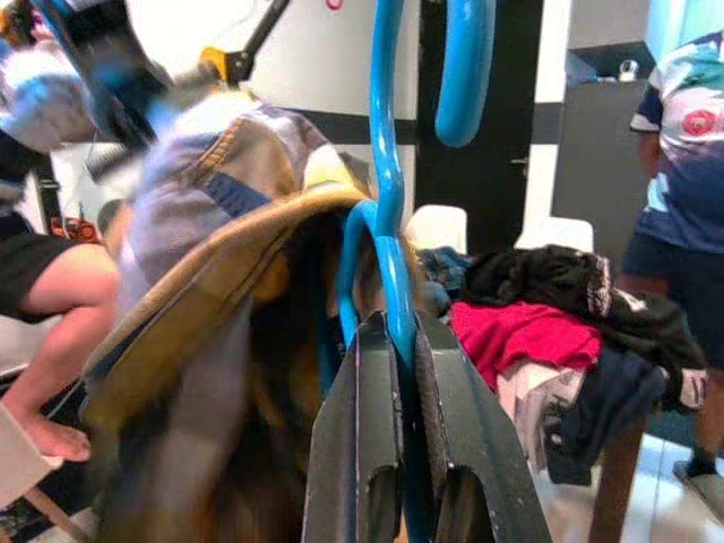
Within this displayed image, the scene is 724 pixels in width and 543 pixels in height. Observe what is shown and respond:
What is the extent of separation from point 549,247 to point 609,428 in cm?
29.8

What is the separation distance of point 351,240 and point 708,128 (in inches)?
47.40

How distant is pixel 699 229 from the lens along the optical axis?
104.1cm

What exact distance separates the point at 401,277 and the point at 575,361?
612 mm

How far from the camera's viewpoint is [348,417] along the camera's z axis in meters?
0.071

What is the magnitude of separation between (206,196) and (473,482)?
16.1 centimetres

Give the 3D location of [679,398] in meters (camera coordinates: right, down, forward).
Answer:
(0.431, 0.179, 0.618)

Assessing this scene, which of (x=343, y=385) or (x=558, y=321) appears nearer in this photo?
(x=343, y=385)

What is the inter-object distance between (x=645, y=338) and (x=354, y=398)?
0.706 metres

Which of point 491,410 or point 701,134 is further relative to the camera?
point 701,134

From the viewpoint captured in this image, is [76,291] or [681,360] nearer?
[681,360]

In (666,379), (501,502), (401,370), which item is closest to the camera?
(501,502)

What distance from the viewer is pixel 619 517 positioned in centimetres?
63.2

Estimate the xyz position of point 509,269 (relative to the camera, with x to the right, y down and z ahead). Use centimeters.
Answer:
(25.1, 0.5, 78.1)

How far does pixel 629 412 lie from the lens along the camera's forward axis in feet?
1.974

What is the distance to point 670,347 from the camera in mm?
652

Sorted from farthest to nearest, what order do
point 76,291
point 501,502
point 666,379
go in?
point 76,291 > point 666,379 > point 501,502

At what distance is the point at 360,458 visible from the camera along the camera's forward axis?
64 millimetres

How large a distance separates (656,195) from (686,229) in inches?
4.31

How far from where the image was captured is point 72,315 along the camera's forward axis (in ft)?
2.978

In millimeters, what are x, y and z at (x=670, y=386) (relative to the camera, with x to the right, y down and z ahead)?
(425, 165, 627)

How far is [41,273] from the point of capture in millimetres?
912

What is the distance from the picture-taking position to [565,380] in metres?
0.619
